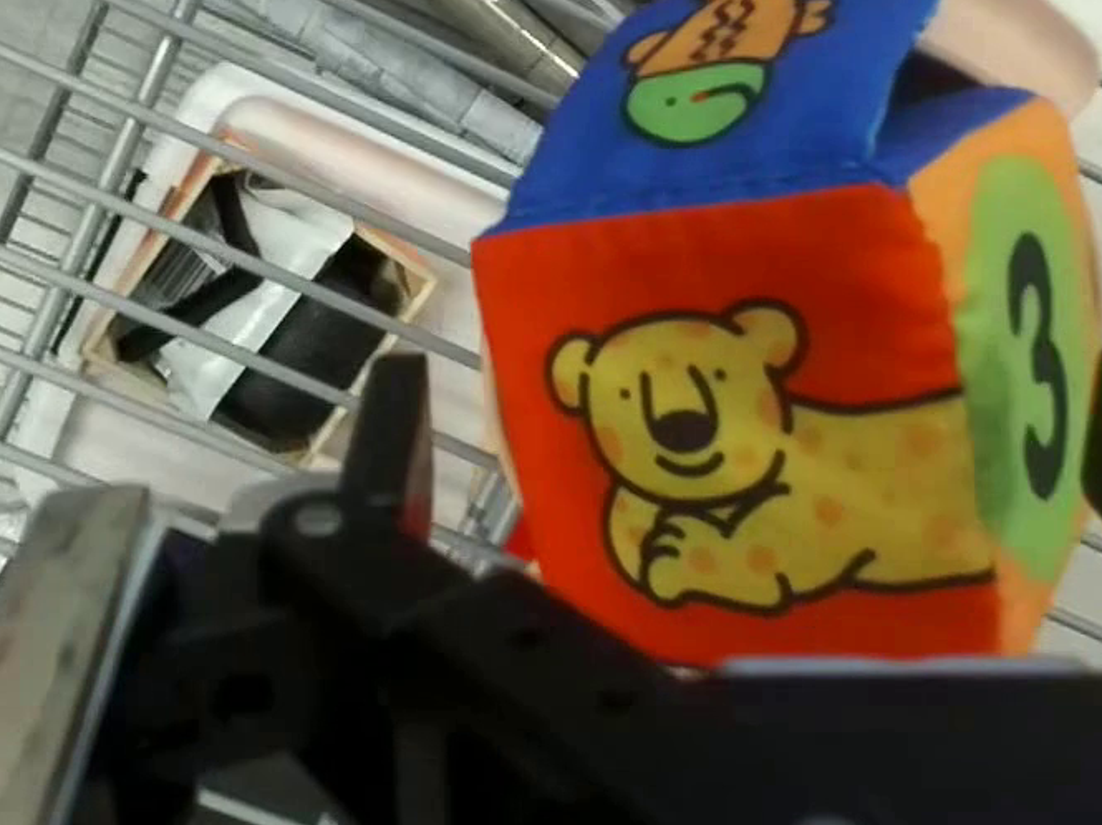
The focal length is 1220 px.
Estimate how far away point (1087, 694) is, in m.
0.094
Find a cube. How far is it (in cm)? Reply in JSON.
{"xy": [756, 335], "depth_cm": 17.8}
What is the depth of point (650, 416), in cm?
19.1
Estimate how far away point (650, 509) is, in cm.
19.5
